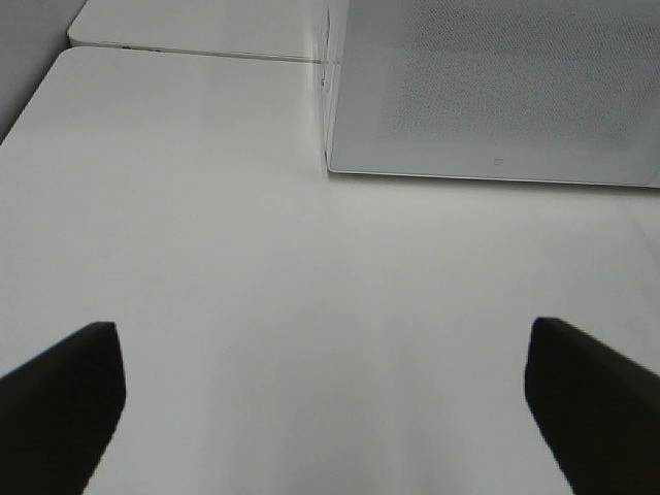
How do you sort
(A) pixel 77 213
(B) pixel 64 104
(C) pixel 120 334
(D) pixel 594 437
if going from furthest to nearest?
1. (B) pixel 64 104
2. (A) pixel 77 213
3. (C) pixel 120 334
4. (D) pixel 594 437

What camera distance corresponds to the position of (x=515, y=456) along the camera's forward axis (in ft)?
1.104

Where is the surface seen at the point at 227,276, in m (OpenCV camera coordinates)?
(-0.084, 0.043, 0.423)

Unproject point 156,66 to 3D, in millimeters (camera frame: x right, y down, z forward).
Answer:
(-212, -195, 631)

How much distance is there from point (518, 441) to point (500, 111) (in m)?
0.259

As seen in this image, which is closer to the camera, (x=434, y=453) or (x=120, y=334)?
(x=434, y=453)

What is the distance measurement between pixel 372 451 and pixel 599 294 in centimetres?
23.6

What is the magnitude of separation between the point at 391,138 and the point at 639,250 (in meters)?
0.245

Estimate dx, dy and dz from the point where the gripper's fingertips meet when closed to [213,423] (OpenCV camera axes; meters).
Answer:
(-0.076, 0.100, 0.221)

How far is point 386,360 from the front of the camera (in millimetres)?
379

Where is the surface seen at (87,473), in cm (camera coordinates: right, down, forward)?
(-4.9, 5.0, 10.4)

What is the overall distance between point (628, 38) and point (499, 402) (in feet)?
0.940

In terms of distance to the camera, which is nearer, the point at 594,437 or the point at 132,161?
the point at 594,437

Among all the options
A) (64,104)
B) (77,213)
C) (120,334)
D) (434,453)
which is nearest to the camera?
(434,453)

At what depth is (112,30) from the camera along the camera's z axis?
68.3 centimetres

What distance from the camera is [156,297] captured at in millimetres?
406

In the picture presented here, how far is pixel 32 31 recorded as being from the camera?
1.946 feet

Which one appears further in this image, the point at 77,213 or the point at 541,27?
the point at 77,213

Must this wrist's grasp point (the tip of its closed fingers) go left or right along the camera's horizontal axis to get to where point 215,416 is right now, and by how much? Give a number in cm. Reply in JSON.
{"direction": "left", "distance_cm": 7.6}

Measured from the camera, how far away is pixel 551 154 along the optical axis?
471 mm

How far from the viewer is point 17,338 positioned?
0.374m

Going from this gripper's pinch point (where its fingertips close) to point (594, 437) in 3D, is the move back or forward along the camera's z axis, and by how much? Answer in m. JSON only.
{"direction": "back", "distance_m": 0.025}

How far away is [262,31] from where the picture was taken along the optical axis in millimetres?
703

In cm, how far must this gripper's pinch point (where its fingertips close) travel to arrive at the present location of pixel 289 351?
26.9

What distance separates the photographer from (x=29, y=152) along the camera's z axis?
514mm

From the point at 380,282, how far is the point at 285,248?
89 mm

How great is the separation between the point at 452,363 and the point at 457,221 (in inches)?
5.81
